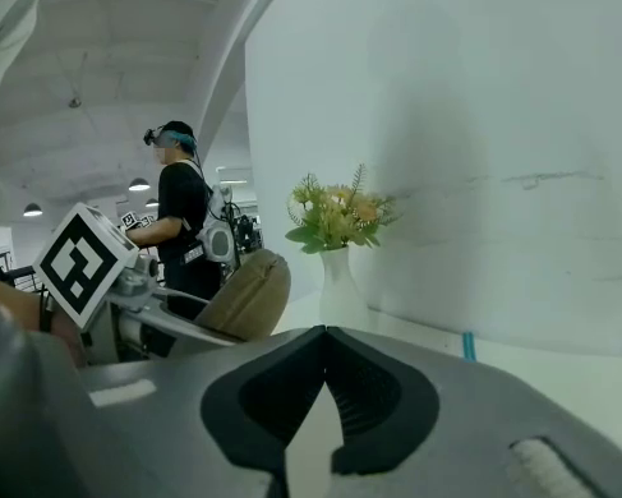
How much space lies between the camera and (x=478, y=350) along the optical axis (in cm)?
24.3

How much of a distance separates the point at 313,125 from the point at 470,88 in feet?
1.329

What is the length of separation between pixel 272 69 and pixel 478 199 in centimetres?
84.6

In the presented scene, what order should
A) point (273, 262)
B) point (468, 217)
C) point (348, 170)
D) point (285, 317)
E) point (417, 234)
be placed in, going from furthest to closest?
point (285, 317)
point (348, 170)
point (417, 234)
point (468, 217)
point (273, 262)

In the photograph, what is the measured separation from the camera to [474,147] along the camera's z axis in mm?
219

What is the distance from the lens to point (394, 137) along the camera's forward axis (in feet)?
1.064

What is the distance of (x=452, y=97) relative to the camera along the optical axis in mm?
217

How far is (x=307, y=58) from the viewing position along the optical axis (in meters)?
0.438

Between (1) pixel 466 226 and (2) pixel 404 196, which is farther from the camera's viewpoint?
(2) pixel 404 196

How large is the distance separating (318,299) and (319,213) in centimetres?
34.8

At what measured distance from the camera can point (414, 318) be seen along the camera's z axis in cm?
37.3

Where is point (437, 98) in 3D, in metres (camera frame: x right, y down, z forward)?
(0.214, -0.258, 0.237)

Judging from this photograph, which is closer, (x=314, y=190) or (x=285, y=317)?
(x=314, y=190)

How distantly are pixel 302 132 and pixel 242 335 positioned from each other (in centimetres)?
57.9

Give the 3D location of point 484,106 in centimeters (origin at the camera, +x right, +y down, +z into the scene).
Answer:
(26.4, -21.8, 18.4)

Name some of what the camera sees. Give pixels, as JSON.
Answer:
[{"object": "person", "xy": [183, 220]}]

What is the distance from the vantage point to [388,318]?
0.413m

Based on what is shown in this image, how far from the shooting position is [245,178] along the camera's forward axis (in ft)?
13.092
